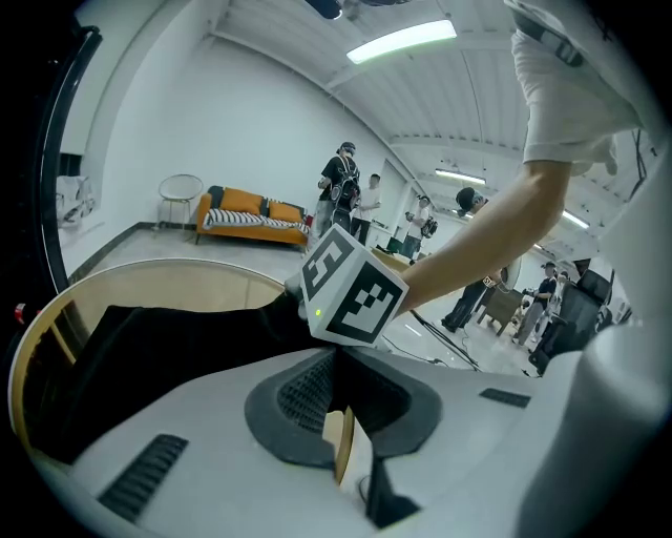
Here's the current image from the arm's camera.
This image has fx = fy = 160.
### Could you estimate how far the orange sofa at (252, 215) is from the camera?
Along the camera's viewing axis, the orange sofa at (252, 215) is 70.6 in out.

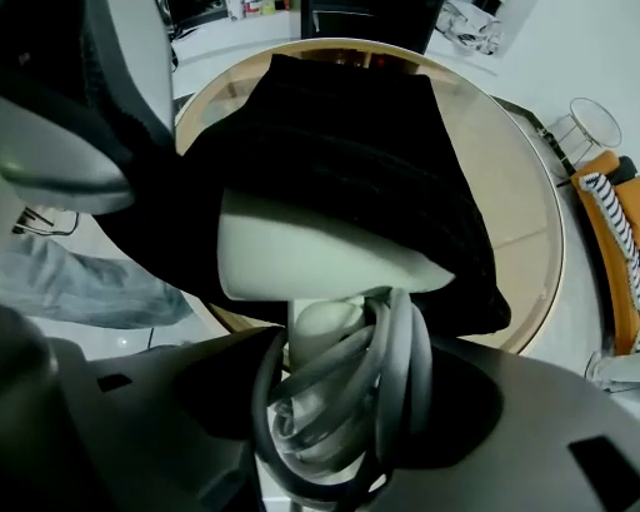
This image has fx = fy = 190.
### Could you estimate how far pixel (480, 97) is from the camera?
Along the camera's viewing axis, pixel (480, 97) is 9.2 in out.

